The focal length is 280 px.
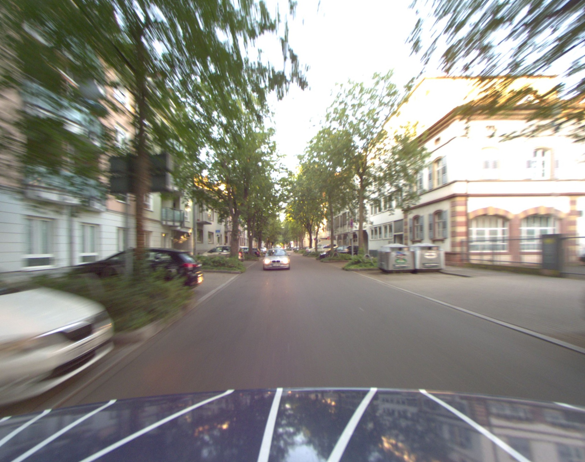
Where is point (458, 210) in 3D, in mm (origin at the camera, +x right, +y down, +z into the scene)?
(10065, -1158, 17583)

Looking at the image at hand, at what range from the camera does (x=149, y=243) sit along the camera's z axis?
62.6 feet

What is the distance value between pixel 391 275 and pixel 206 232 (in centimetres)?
2465

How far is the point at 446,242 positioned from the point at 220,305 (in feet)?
53.4

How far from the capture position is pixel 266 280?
43.8ft

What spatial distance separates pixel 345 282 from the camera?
41.2 ft

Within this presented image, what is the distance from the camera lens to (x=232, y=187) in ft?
56.7

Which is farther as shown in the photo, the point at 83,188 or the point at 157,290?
the point at 83,188

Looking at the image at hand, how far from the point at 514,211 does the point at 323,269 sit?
1216 cm

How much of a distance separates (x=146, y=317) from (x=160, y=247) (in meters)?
17.1

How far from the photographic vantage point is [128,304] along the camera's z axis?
15.9 feet

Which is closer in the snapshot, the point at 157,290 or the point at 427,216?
the point at 157,290

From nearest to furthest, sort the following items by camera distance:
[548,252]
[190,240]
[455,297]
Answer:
[455,297] → [548,252] → [190,240]

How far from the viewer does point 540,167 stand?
59.9ft

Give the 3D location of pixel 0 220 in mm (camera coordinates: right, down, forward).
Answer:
(-9399, -331, 8514)

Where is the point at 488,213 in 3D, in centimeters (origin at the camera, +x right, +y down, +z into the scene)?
(1194, -97, 1776)

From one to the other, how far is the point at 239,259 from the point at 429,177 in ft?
48.9

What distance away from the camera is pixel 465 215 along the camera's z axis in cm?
1754

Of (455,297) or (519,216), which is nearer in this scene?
(455,297)

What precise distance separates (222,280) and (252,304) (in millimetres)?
6013

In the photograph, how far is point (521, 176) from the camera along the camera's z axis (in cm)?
1797

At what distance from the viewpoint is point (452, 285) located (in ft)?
36.5

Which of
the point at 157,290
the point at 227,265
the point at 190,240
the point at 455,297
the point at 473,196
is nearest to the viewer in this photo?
the point at 157,290
